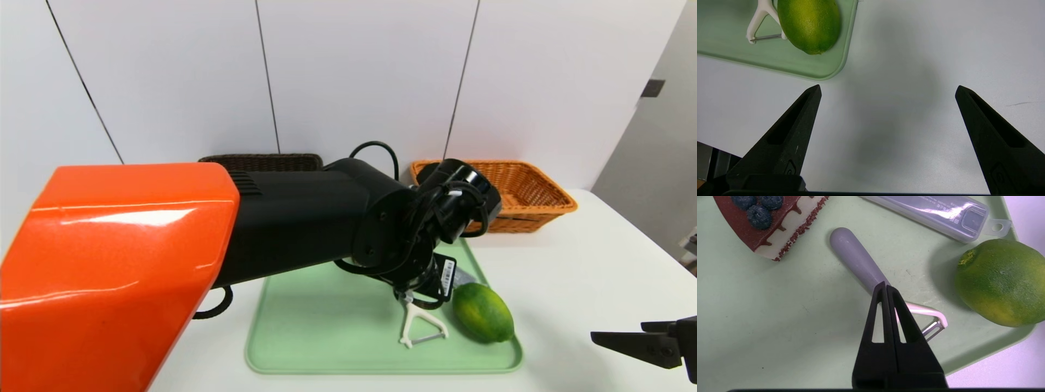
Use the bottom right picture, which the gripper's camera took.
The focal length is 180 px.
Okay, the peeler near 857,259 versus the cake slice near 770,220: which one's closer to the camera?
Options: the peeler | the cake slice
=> the cake slice
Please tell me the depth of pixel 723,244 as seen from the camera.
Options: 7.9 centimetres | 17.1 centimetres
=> 17.1 centimetres
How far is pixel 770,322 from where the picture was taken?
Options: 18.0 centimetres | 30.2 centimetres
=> 18.0 centimetres
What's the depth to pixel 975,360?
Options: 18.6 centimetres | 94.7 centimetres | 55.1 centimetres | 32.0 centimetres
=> 18.6 centimetres
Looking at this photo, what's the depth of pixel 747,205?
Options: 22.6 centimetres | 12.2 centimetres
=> 12.2 centimetres
